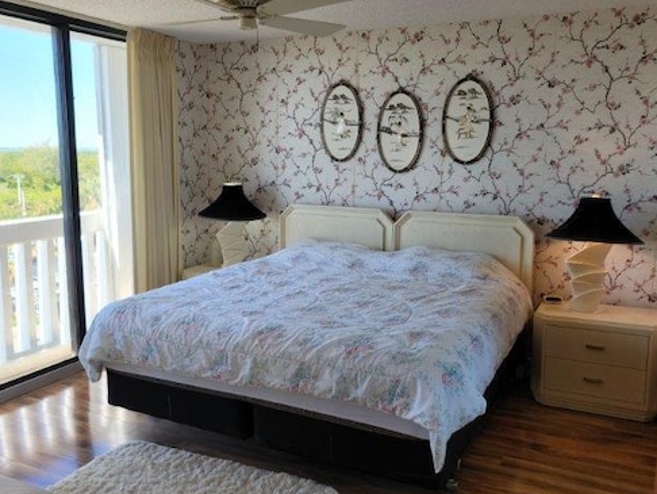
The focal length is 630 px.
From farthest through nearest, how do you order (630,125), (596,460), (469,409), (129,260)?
(129,260), (630,125), (596,460), (469,409)

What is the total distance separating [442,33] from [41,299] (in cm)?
340

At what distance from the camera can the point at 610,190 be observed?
4.10 m

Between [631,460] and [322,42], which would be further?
[322,42]

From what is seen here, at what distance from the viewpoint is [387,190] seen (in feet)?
15.6

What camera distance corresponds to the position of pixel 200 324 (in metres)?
3.02

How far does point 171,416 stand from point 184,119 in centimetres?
283

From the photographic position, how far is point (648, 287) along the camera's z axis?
409 centimetres

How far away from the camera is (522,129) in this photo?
14.1ft

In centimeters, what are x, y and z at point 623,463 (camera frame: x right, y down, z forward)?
(144, 106, 315)

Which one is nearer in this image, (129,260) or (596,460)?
(596,460)

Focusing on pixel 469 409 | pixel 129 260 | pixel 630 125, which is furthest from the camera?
pixel 129 260

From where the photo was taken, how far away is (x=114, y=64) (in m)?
4.64

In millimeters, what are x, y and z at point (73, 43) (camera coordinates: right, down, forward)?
(-1763, -1404, 4256)

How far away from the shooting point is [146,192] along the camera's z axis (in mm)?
4712

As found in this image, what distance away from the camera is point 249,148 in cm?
519

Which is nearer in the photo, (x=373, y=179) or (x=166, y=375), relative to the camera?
(x=166, y=375)

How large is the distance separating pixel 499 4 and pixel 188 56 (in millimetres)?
2552

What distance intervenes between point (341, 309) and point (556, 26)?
2354mm

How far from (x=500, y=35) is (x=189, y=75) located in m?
2.48

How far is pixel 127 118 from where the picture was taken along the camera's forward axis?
4629 mm

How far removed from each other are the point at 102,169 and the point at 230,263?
1245mm

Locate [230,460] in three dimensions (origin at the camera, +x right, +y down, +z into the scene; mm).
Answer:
(-480, 1045, 3043)
